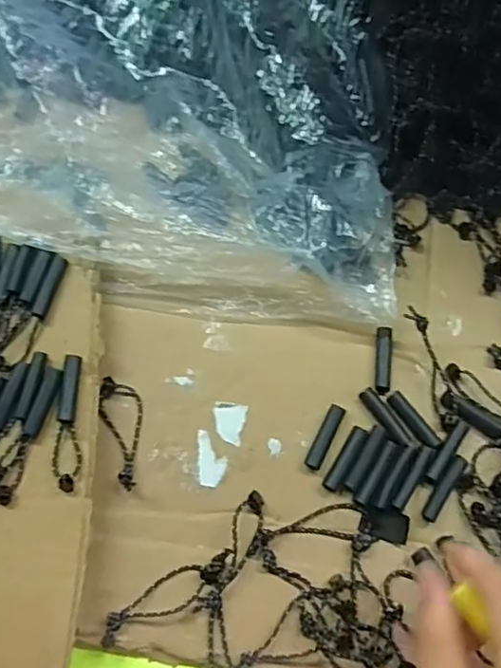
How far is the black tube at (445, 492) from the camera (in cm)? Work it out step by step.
Opposite edges: (462, 457), (424, 520)
True size ≈ 3.9 cm
Size in pixels = √((462 − 424)² + (520 − 457)²) = 74 px
Focal length ≈ 610 px
Distance = focal length × true size / size in pixels = 610 × 3.9 / 74 = 32.1 cm
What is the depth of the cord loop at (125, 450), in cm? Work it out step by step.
Opposite edges: (130, 386), (123, 488)
True size ≈ 5.7 cm
Size in pixels = √((130 − 123)² + (488 − 386)²) = 102 px
Distance = focal length × true size / size in pixels = 610 × 5.7 / 102 = 34.1 cm
